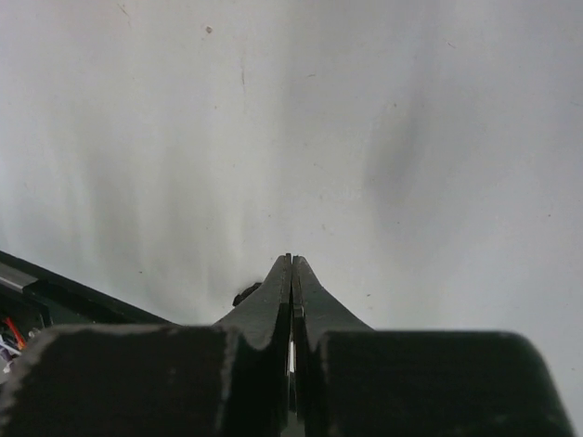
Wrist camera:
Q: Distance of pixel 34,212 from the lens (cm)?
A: 37.3 centimetres
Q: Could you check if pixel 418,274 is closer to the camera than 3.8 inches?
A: nope
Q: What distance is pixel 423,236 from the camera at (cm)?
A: 21.8 centimetres
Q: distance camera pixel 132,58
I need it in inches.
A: 10.3 inches
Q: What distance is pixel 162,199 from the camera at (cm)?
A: 29.4 centimetres
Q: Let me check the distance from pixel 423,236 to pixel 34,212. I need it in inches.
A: 14.9 inches
